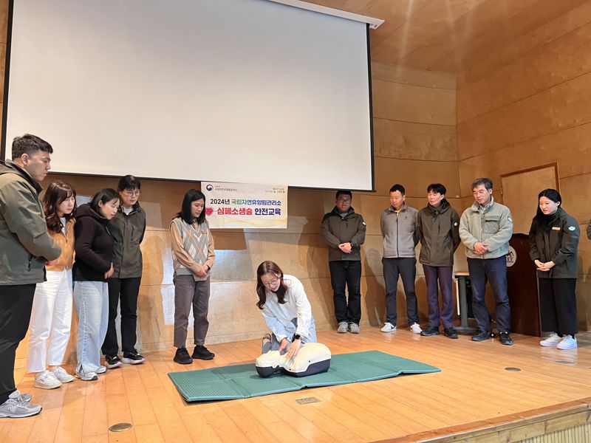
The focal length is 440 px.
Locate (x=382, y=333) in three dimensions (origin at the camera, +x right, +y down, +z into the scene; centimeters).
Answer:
(87, 112, 441)

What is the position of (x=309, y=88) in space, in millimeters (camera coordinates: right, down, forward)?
(144, -1323, 4410)

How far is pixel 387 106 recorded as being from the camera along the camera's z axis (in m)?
5.40

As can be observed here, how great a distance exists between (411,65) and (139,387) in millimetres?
4721

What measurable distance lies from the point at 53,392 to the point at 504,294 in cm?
348

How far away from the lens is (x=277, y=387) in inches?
99.7

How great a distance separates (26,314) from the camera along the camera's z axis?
2.19 meters

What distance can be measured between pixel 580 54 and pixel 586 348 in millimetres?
2786

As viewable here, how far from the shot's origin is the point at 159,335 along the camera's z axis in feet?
13.0

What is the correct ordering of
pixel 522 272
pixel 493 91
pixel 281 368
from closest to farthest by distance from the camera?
pixel 281 368
pixel 522 272
pixel 493 91

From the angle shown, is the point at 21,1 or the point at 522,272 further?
the point at 522,272

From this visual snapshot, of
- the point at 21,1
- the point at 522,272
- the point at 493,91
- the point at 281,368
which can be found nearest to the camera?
the point at 281,368

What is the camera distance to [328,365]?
285cm

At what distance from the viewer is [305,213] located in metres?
4.79

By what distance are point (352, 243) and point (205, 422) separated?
2661mm

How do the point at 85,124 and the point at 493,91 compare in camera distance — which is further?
the point at 493,91

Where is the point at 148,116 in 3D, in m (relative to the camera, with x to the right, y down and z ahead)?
(-1.24, -0.88, 3.71)

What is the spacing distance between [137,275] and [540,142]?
425 centimetres

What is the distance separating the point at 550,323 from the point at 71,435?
3.57 meters

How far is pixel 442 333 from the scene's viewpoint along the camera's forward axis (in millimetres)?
4336

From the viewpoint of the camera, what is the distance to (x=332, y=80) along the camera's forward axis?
452cm

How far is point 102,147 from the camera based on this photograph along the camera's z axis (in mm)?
3543

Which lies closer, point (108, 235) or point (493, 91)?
point (108, 235)
